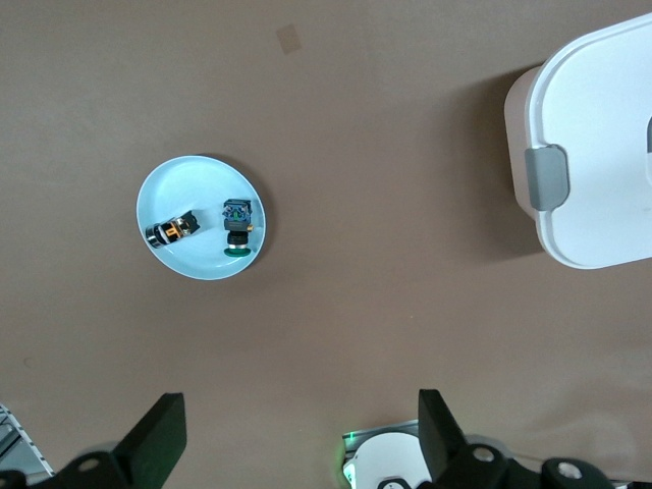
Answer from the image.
The blue plate is roughly 18.5 centimetres across.
The depth of the blue plate is 55.9 centimetres.
